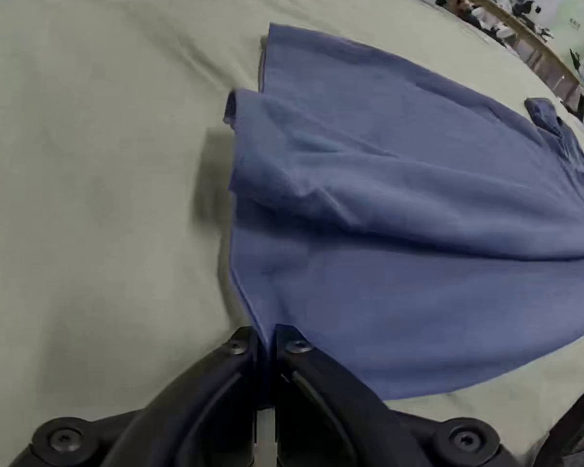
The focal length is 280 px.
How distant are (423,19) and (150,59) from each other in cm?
61.9

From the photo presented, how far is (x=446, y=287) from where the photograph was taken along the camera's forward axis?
17.3 cm

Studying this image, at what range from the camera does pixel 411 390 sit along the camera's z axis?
0.148m

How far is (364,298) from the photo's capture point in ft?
0.506

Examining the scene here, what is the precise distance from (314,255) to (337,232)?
21 mm

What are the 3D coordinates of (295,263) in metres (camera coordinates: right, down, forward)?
(0.002, 0.016, 0.149)

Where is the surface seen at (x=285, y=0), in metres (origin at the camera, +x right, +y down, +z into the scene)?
(0.000, -0.321, 0.290)

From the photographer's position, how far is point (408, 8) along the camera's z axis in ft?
1.583

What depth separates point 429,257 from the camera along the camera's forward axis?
0.178m

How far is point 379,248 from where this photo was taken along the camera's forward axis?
0.168 metres

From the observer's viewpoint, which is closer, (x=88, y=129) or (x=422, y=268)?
(x=88, y=129)

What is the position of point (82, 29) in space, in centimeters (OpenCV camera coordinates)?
(-20.3, -19.9, 16.5)

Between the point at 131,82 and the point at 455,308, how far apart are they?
273 millimetres

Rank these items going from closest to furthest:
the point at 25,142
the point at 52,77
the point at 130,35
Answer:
1. the point at 25,142
2. the point at 52,77
3. the point at 130,35

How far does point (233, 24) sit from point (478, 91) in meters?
0.332

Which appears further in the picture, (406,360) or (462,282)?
(462,282)

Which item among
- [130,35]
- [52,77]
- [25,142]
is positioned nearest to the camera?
[25,142]

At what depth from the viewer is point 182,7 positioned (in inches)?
8.48

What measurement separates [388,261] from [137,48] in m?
0.247

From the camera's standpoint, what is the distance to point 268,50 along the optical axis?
0.207 metres

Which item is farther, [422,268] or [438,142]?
[438,142]

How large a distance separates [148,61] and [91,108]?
6.2 centimetres

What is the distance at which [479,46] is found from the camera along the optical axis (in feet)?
1.650
